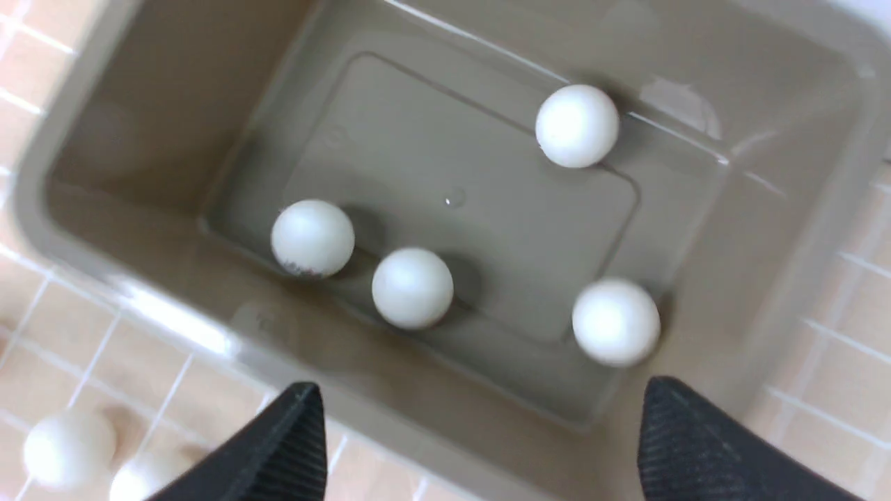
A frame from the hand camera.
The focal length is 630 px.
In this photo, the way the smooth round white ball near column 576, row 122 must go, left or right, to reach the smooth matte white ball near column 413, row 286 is left.
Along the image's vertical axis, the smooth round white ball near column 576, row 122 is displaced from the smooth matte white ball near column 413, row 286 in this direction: up.
